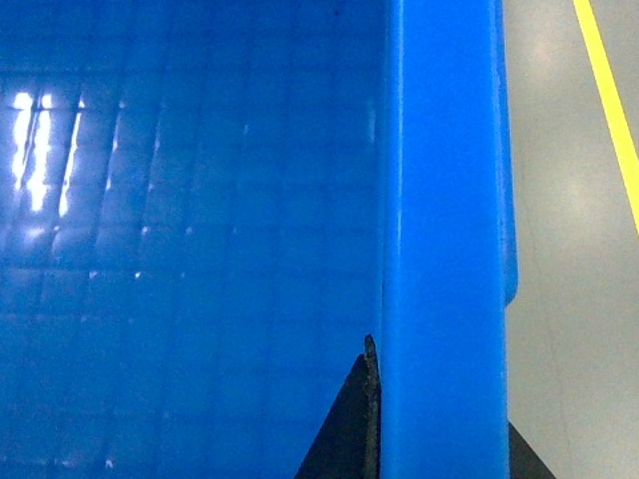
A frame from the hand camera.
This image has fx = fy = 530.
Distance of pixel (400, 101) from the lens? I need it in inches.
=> 2.9
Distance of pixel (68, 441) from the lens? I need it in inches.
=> 8.9
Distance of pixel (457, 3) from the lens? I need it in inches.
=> 3.1
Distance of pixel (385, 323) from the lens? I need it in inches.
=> 2.7
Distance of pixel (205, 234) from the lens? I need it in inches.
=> 9.5
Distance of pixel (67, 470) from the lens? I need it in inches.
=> 8.7
